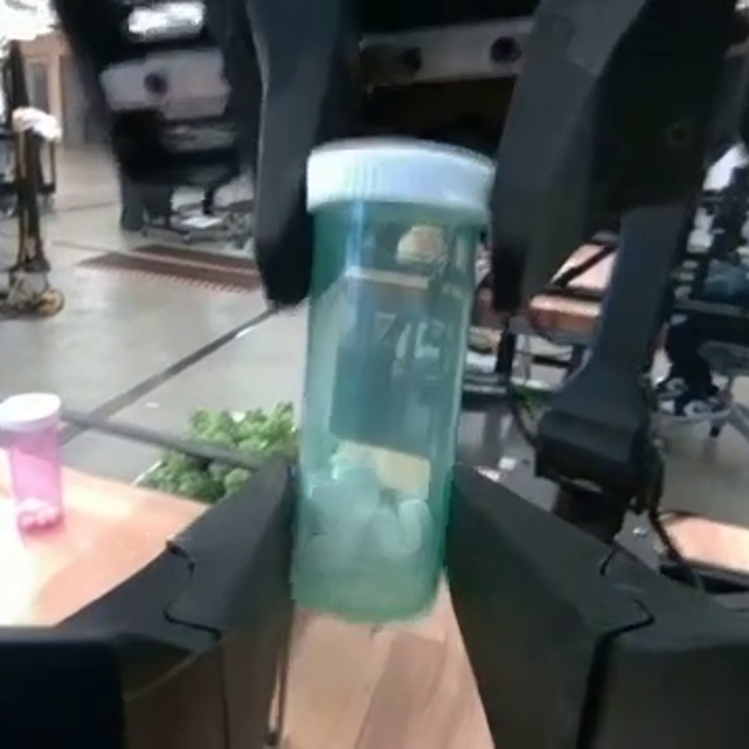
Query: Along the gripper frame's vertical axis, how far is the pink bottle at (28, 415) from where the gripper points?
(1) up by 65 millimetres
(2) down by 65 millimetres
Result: 2
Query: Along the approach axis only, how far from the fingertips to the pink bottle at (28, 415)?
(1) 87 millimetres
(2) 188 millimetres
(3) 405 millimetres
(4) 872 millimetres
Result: 2
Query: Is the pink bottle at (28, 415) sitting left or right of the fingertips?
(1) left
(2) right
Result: 1
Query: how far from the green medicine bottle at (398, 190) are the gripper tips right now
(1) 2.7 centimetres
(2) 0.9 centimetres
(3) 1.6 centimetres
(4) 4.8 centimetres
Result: 4
